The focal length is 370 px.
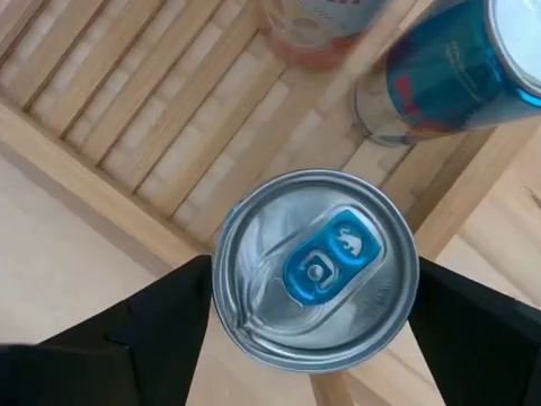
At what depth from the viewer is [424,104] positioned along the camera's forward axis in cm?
14.0

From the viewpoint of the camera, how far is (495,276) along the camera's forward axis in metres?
0.237

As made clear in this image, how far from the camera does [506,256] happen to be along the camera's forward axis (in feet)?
0.777

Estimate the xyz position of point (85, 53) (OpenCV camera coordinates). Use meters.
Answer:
(-0.111, -0.090, 0.222)

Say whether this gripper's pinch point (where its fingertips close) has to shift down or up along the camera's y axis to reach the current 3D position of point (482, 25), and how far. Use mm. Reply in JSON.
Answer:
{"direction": "up", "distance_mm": 66}

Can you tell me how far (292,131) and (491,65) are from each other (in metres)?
0.136

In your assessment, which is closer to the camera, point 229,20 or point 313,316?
point 313,316

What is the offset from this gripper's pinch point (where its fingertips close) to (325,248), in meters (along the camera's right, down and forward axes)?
(0.001, -0.008, -0.021)

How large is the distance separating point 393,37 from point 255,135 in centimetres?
10.5

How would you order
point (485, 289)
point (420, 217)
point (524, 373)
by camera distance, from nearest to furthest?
point (524, 373), point (485, 289), point (420, 217)

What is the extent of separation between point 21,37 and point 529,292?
35.7cm

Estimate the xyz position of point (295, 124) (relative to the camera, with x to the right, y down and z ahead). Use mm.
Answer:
(16, -48, 226)

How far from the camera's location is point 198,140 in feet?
0.737

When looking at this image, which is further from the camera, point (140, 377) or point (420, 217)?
point (420, 217)

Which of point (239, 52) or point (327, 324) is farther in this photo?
point (239, 52)

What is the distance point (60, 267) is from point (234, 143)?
13.3 centimetres

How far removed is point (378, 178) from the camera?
229mm

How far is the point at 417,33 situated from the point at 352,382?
20.9 centimetres

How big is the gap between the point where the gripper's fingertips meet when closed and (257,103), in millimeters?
142

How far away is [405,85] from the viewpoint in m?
0.145

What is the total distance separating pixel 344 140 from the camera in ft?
0.746

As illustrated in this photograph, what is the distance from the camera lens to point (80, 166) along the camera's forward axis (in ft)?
0.688

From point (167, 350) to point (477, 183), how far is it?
200 mm

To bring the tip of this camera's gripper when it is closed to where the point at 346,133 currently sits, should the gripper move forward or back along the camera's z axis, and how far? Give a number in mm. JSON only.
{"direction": "forward", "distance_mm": 118}

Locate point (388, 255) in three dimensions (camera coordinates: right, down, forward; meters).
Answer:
(0.030, 0.013, 0.092)

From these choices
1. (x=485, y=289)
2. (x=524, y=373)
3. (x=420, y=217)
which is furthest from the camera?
(x=420, y=217)

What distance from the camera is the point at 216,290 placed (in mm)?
94
